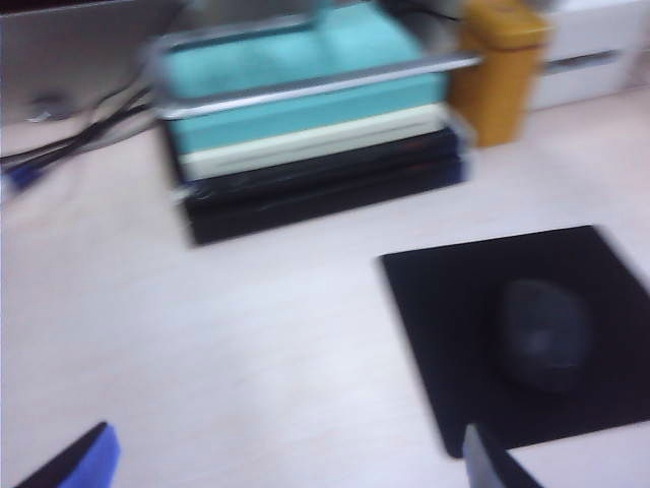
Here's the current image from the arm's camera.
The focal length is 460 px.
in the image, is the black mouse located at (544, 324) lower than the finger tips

No.

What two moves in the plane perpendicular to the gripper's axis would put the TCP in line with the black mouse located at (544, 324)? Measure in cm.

Right: 15.9 cm, then down: 13.1 cm.

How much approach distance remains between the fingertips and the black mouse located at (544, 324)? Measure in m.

0.200 m.

